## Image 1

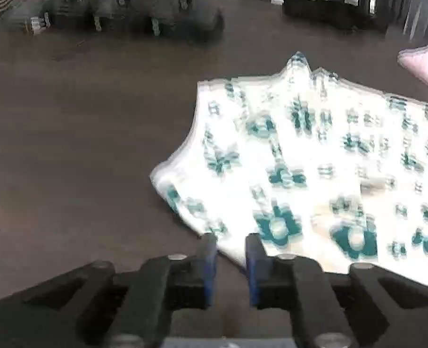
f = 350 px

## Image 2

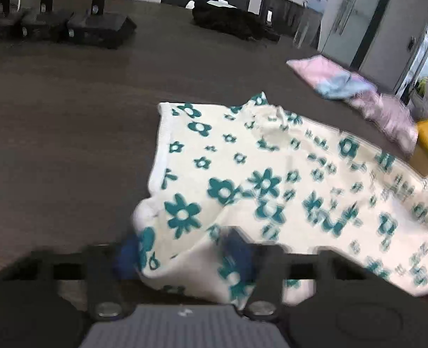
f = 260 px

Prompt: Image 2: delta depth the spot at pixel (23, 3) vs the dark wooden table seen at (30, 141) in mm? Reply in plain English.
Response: The spot at pixel (23, 3) sits deeper in the scene than the dark wooden table seen at (30, 141), by 328 mm.

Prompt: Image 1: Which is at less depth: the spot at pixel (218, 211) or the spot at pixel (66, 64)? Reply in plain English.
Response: Between the spot at pixel (218, 211) and the spot at pixel (66, 64), the one more in the foreground is the spot at pixel (218, 211).

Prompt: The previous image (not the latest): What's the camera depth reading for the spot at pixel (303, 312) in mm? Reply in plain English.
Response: Measured from the camera, the spot at pixel (303, 312) is 71 mm away.

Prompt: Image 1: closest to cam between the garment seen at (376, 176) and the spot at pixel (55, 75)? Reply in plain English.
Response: When the garment seen at (376, 176) and the spot at pixel (55, 75) are compared by distance to the camera, the closer is the garment seen at (376, 176).

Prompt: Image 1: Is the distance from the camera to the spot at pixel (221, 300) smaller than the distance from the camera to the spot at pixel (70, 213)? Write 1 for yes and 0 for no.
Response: 1

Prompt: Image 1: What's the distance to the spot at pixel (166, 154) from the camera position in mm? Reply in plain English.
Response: The spot at pixel (166, 154) is at a depth of 283 mm.

